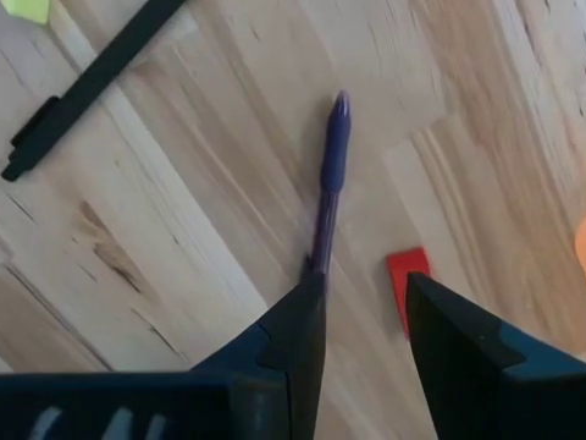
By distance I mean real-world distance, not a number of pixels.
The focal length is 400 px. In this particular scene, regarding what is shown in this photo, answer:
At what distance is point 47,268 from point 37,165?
50mm

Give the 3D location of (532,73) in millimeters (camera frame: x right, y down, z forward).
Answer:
(116, -71, 181)

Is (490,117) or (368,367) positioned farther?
(368,367)

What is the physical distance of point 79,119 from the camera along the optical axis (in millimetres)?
186

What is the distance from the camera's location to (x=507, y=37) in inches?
6.94

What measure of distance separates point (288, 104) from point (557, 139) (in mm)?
138

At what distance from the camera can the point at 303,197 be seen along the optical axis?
0.645 ft

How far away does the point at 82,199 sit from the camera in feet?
0.643

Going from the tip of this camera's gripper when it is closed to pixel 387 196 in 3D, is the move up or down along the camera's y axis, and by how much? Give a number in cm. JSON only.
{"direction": "up", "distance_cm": 3.1}

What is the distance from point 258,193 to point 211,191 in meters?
0.022

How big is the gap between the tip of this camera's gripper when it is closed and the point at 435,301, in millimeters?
26

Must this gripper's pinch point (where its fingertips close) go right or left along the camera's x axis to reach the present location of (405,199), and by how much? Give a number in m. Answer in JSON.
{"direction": "right", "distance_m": 0.036}

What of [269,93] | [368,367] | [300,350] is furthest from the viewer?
[368,367]

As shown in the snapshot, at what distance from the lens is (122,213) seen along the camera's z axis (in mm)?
198

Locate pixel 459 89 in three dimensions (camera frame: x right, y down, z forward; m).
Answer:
(0.080, -0.063, 0.183)

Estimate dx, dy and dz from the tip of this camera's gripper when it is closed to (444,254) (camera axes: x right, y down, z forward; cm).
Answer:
(6.0, 0.0, 9.8)

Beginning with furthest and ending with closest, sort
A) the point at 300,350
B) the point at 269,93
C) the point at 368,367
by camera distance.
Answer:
1. the point at 368,367
2. the point at 269,93
3. the point at 300,350

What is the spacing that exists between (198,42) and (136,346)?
155mm

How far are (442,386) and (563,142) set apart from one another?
0.566 feet

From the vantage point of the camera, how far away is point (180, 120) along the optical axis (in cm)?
18.6

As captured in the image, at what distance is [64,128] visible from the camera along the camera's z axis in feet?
0.604

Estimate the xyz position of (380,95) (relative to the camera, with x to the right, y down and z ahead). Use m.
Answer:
(0.041, -0.058, 0.184)

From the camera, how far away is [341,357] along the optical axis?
22.1cm

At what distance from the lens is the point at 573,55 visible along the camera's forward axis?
17.8cm

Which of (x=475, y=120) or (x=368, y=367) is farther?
(x=368, y=367)
